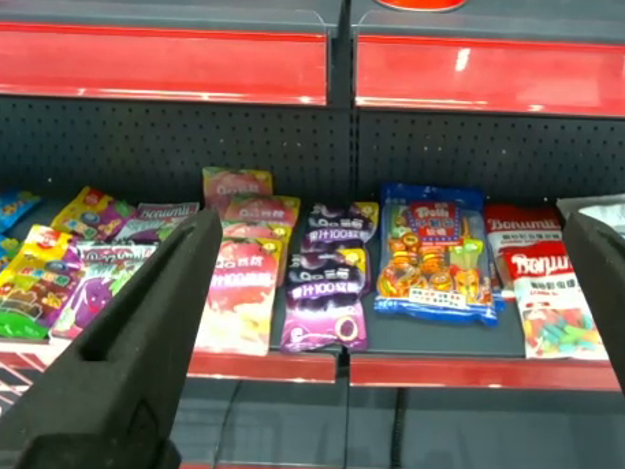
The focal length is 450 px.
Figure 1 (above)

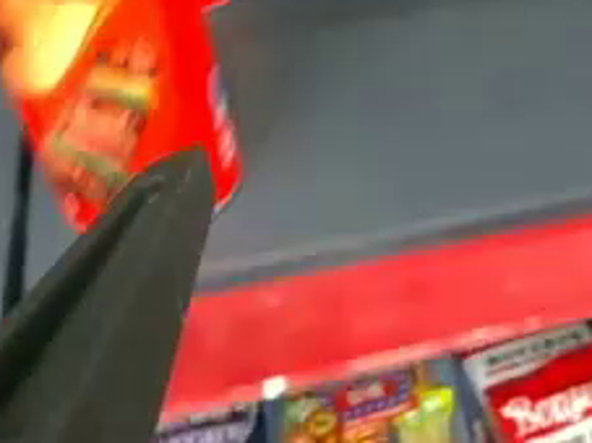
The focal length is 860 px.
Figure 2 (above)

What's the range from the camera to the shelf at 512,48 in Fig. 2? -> 376 mm
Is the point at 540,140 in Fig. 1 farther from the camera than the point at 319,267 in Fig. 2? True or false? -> true
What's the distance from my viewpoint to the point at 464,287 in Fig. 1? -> 572 mm
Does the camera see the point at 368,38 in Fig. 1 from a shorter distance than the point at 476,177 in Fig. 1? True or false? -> true
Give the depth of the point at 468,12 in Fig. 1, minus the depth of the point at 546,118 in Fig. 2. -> -57 mm
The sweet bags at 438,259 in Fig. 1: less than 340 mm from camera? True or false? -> false
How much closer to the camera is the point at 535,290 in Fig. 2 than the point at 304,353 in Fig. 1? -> 245 mm
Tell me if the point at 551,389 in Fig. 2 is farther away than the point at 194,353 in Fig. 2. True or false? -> true
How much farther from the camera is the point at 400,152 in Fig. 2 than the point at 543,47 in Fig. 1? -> 80 mm
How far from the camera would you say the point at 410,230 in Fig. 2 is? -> 303 mm
